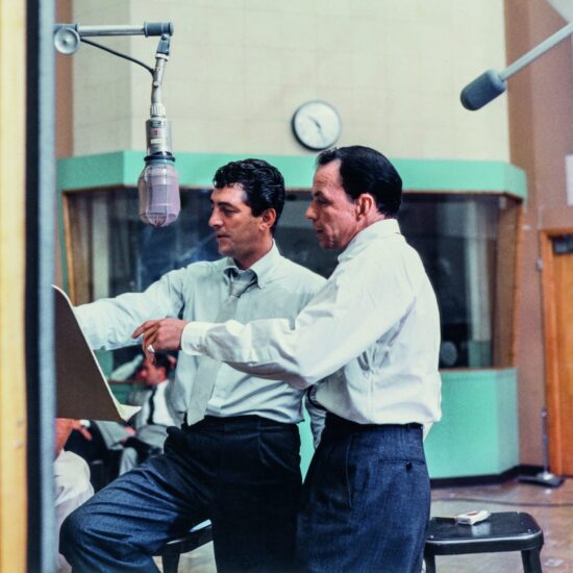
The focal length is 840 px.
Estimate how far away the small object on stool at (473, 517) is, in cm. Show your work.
Edges: (455, 521), (491, 514)
Real span across the line of sight ≈ 11.2 cm
Span in the image = √((491 − 455)² + (521 − 514)²) = 37 px
Distance from the camera = focal length × real span / span in the image = 840 × 11.2 / 37 = 254.3 cm
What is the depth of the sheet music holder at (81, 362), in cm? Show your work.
Edges: (52, 287), (135, 414)
Real span across the line of sight ≈ 29.1 cm
Span in the image = √((135 − 52)² + (414 − 287)²) = 152 px
Distance from the camera = focal length × real span / span in the image = 840 × 29.1 / 152 = 160.8 cm
